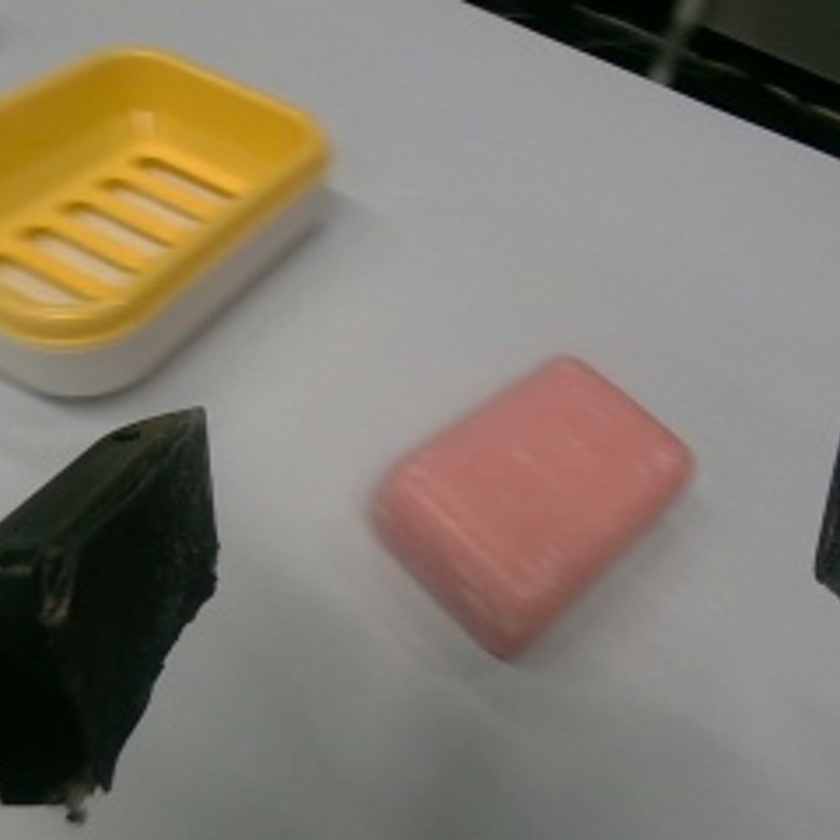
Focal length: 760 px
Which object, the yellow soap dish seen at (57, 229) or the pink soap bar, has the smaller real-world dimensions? the pink soap bar
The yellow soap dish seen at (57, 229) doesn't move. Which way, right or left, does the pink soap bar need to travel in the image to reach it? left
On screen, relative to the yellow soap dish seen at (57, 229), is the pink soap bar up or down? down
